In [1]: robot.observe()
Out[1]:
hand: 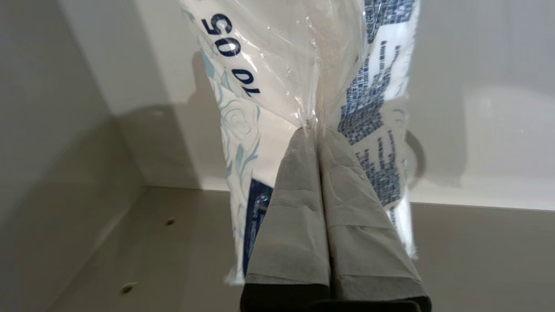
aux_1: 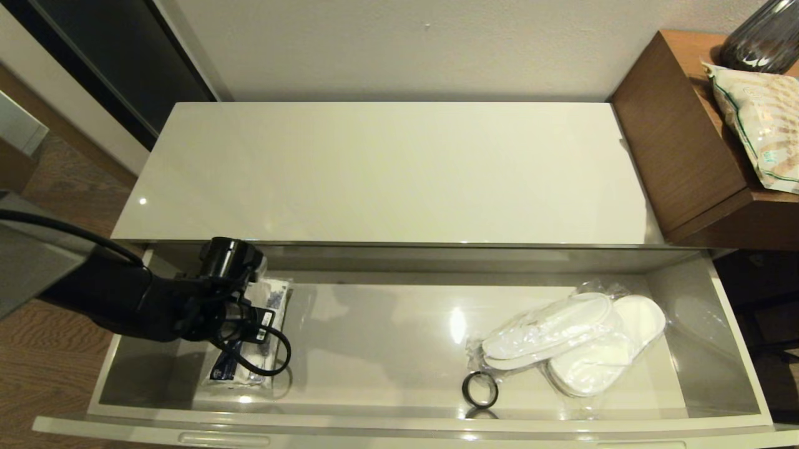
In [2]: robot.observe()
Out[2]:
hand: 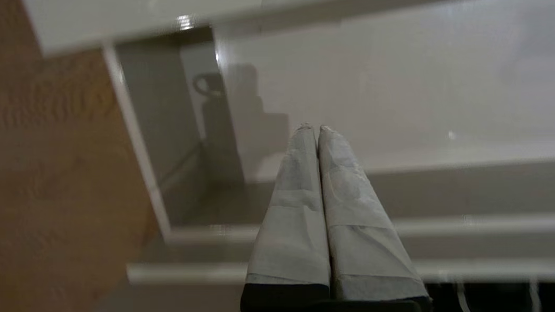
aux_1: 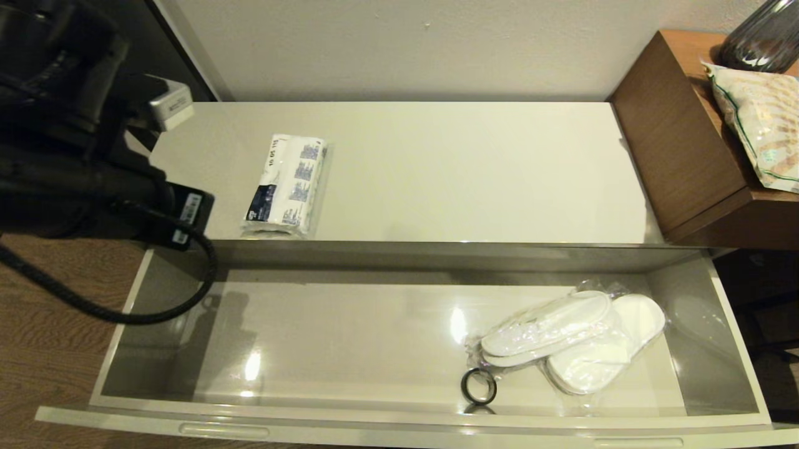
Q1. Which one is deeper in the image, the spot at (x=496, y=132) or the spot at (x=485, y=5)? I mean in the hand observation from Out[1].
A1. the spot at (x=496, y=132)

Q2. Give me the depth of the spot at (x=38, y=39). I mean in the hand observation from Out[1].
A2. 22.6 centimeters

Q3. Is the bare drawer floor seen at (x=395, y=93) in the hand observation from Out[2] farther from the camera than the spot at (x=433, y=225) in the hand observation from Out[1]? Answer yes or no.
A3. yes

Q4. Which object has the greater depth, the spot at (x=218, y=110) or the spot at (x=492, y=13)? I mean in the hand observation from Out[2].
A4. the spot at (x=218, y=110)

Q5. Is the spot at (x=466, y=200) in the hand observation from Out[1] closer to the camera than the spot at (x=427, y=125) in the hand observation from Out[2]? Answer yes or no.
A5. yes

